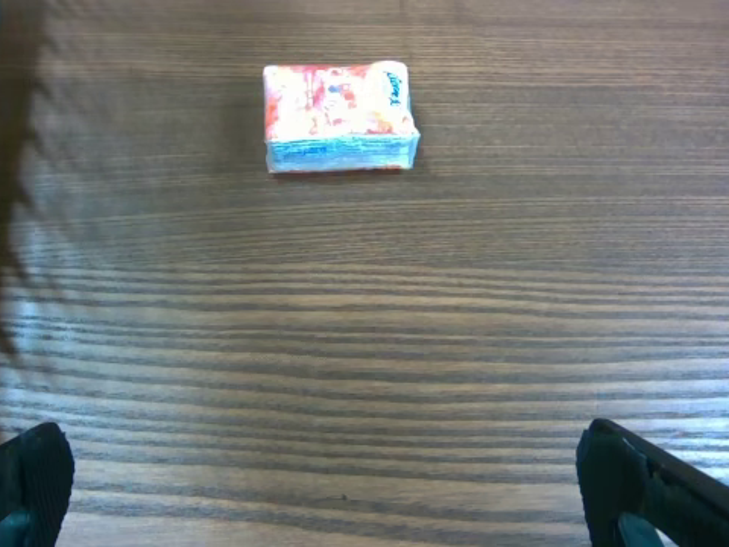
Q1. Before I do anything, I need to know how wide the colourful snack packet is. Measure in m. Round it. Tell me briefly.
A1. From the image, the width of the colourful snack packet is estimated at 0.07 m.

